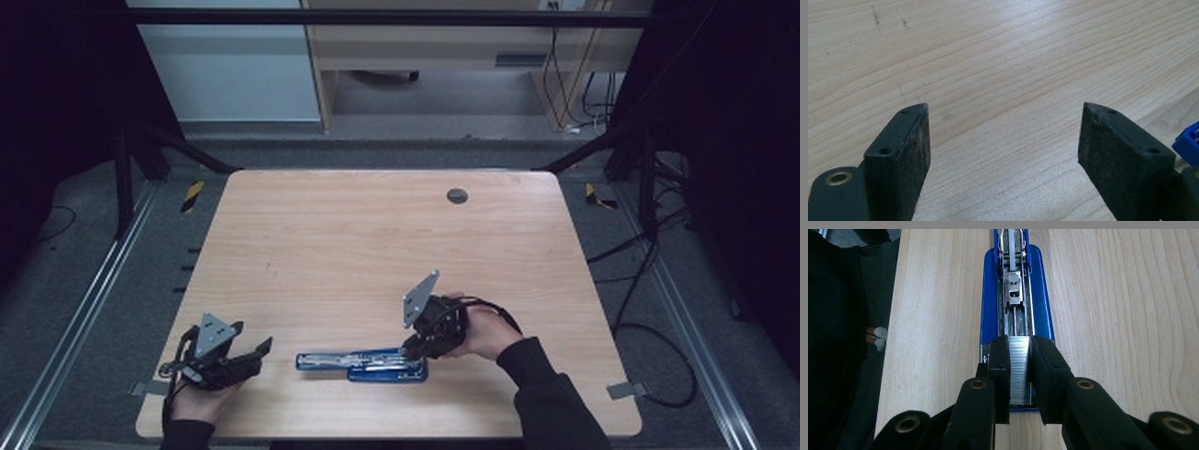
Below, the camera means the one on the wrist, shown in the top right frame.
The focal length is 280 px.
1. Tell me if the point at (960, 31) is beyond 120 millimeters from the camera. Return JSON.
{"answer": true}
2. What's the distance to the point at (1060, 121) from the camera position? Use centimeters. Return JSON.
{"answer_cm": 17.0}
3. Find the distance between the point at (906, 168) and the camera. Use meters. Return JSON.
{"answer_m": 0.076}
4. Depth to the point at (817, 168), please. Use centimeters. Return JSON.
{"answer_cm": 14.7}
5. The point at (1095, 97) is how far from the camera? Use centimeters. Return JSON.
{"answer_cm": 18.1}
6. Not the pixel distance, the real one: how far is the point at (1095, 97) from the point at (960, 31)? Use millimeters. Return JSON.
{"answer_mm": 111}
